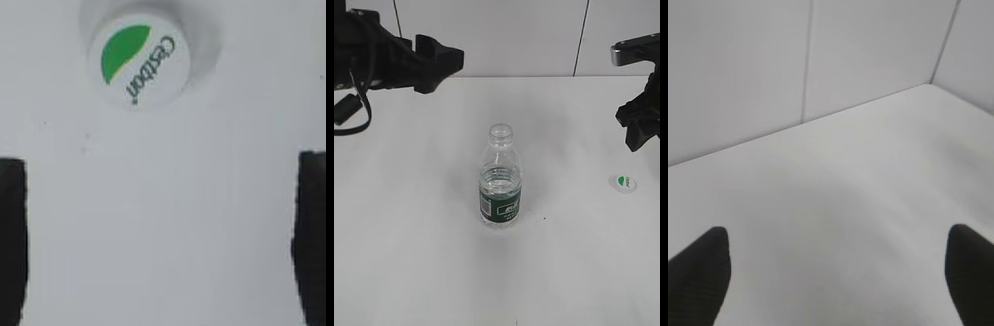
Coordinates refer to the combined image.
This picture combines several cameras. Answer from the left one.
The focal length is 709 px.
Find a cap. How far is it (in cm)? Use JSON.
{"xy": [138, 63], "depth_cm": 20.1}
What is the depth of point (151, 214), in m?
0.226
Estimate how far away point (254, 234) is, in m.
0.228
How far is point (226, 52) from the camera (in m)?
0.212
